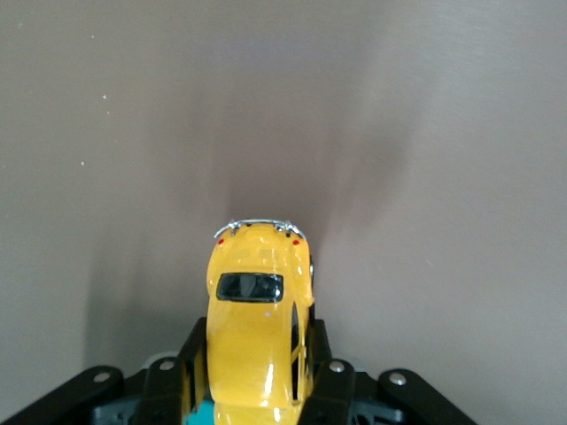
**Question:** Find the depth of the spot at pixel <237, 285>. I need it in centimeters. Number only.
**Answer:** 13.3

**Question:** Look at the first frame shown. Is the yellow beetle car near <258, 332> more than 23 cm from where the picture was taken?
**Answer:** No

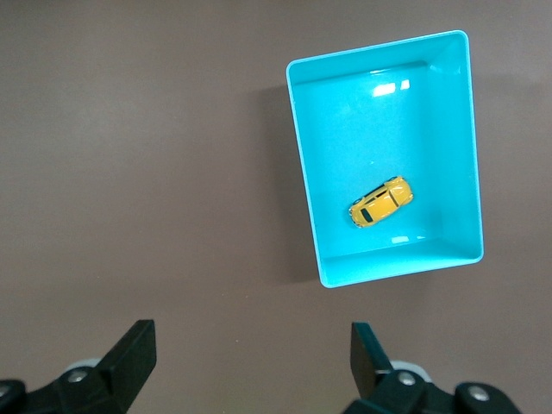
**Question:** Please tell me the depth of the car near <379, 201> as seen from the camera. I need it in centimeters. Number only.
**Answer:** 53.1

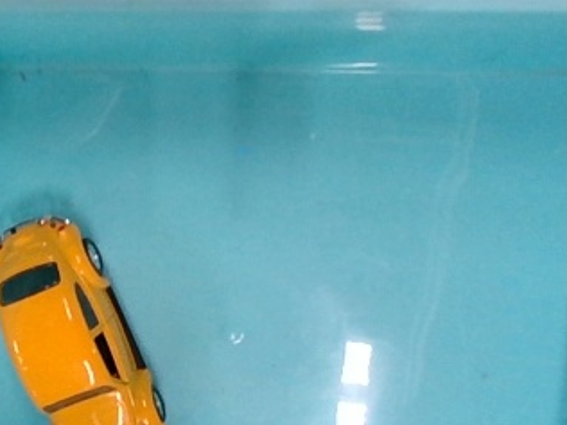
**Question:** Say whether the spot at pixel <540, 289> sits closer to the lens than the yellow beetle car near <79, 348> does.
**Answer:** No

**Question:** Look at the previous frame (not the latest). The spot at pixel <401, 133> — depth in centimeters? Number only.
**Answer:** 54.7

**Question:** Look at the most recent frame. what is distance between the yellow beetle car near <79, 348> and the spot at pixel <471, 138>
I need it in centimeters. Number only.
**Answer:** 17.4

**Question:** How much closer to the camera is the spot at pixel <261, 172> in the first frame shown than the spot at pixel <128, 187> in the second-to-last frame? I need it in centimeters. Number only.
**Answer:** 37.2

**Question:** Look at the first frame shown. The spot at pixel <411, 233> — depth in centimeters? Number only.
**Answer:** 18.8

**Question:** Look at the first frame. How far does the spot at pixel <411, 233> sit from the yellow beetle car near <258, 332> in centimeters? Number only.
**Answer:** 10.4

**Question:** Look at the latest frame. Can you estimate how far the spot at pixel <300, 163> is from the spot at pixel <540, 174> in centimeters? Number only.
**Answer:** 9.5

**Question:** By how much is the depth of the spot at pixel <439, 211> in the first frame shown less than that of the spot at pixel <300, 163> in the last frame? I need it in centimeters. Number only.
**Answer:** 10.3

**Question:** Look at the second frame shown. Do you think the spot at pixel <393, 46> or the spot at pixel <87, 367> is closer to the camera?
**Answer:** spot at pixel <87, 367>

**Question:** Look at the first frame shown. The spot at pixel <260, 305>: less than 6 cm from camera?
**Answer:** No

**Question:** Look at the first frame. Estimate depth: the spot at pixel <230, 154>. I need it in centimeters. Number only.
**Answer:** 19.3

